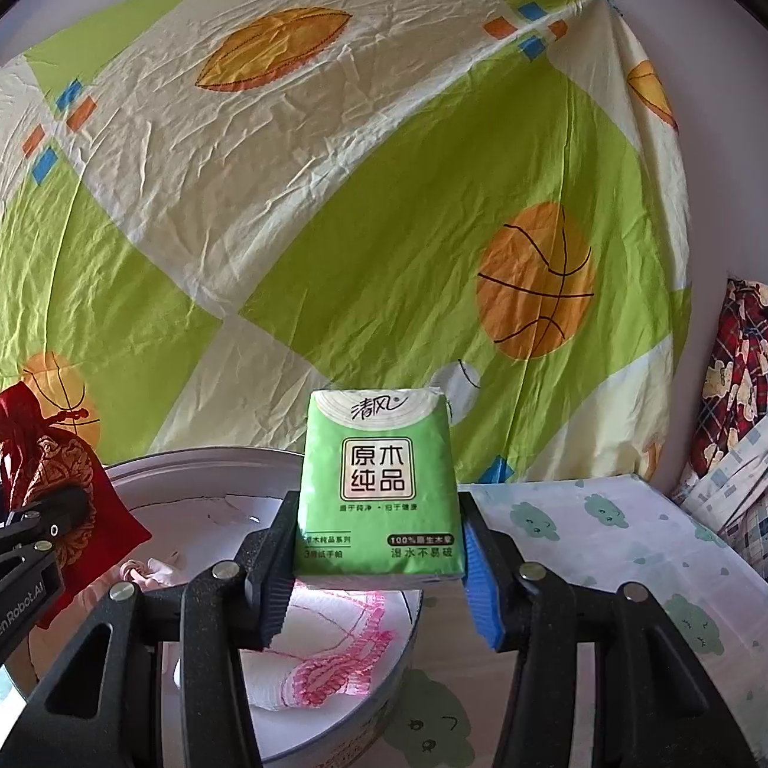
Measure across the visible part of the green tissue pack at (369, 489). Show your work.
Physical size ≈ 4.7 cm
Edges: (300, 490), (456, 488)
Size in the image = √((456 − 300)² + (490 − 488)²) = 156 px
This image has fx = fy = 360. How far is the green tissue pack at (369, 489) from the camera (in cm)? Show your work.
Depth = focal length × physical size ÷ size in the image = 360 × 4.7 ÷ 156 = 10.8 cm
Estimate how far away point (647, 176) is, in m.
0.27
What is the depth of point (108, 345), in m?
0.29
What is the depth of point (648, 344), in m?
0.31
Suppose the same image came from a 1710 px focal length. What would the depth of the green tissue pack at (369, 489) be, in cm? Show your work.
Depth = focal length × physical size ÷ size in the image = 1710 × 4.7 ÷ 156 = 51.5 cm
